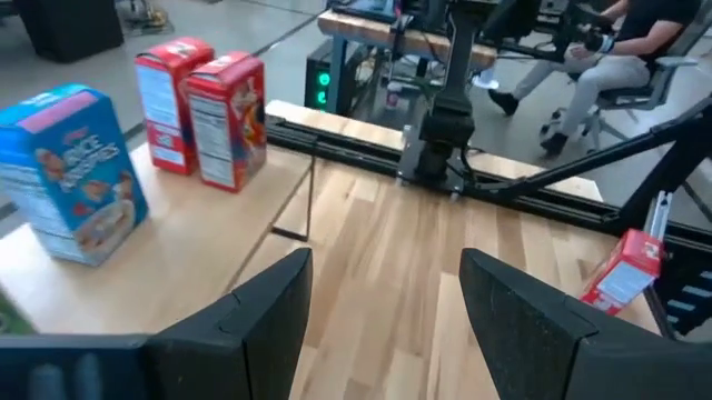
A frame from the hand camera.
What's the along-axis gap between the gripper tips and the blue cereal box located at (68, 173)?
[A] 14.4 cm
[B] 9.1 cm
[A]
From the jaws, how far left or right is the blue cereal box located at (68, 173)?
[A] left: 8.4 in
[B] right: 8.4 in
[A]
